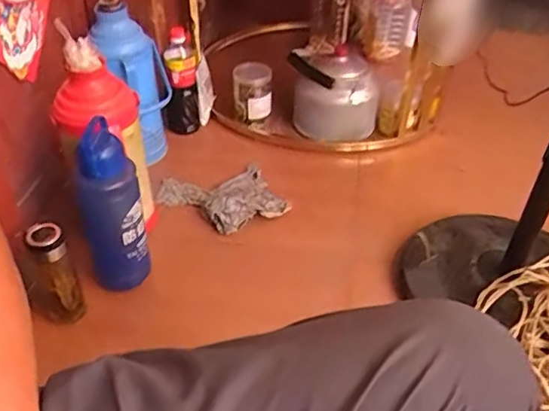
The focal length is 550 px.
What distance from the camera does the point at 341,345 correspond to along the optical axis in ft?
1.19

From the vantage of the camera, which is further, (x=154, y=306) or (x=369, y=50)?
(x=369, y=50)

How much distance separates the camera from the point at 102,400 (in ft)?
1.17

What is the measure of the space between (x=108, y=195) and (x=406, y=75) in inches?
28.98

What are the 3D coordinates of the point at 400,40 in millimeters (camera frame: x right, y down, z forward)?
(332, -439, 1470)

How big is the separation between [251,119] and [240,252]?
38.9cm

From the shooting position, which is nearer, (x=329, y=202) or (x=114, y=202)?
(x=114, y=202)

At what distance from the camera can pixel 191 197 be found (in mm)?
1155

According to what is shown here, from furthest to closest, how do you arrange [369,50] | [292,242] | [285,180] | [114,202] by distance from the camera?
[369,50] > [285,180] > [292,242] > [114,202]

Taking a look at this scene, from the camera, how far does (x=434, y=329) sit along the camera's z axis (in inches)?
14.03

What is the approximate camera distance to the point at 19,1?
2.998 feet

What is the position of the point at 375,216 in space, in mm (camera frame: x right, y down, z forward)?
(202, 22, 1114)

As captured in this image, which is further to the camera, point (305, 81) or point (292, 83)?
point (292, 83)

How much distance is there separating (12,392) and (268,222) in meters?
0.83

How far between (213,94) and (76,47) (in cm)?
53.1

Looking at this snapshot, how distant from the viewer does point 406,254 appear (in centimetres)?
104.1

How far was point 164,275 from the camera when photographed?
3.616 ft

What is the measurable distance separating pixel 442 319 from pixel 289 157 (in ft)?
3.15

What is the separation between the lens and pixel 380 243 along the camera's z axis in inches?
42.21

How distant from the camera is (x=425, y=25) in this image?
1074 mm

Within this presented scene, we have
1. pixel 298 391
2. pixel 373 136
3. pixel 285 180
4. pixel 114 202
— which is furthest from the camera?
pixel 373 136

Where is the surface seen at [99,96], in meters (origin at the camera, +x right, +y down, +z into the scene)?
(-0.294, -0.183, 0.902)

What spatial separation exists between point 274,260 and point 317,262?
0.273 ft
